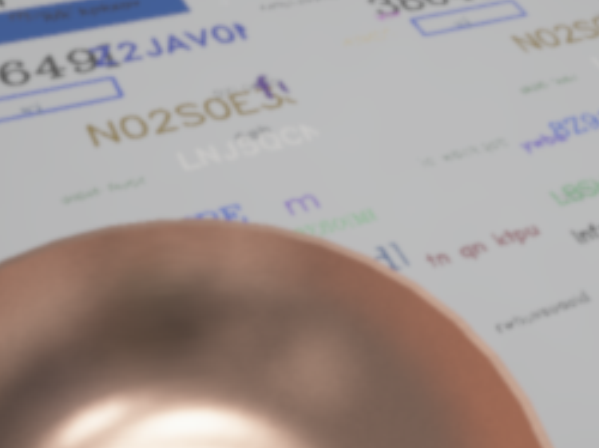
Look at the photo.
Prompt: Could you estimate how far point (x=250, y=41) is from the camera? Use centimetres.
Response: ~43.3 cm.

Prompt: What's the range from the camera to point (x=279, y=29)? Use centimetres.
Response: ~44.2 cm.

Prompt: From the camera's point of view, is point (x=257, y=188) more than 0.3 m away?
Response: Yes.

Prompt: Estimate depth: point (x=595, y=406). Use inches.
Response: ~11.9 in.

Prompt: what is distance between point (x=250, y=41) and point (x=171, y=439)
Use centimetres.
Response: ~22.0 cm.

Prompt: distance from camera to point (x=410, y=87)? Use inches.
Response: ~16.5 in.

